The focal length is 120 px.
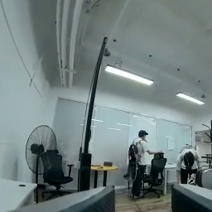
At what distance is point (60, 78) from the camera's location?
3.44 m

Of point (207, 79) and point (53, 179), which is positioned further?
point (207, 79)

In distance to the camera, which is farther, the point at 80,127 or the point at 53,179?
the point at 80,127

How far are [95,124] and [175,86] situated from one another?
3.25 metres

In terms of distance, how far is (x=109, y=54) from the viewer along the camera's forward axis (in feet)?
8.11

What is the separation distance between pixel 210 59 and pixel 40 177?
18.800 feet

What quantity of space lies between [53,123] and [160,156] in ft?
9.81

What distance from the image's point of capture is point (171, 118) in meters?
4.49

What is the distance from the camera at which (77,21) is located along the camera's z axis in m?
1.74

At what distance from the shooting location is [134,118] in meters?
4.11

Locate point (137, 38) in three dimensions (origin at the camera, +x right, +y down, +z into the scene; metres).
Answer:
(0.714, -1.778, 3.065)

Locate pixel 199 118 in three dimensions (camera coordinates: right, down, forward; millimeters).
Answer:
(4027, 421, 4395)

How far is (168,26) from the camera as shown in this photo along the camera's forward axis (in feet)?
8.17

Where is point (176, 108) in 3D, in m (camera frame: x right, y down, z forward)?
(2.953, 0.020, 4.719)

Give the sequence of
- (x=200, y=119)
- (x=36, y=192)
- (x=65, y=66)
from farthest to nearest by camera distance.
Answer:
(x=200, y=119) → (x=65, y=66) → (x=36, y=192)

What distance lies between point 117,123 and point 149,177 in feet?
6.17

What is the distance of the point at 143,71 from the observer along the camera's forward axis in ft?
12.93

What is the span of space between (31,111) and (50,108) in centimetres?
102.8

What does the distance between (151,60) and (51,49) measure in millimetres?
2722

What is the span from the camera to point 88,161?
17.82 inches

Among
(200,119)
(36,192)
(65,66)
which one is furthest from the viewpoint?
(200,119)

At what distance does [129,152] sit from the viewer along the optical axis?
3017 millimetres

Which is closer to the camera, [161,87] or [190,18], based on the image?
[190,18]
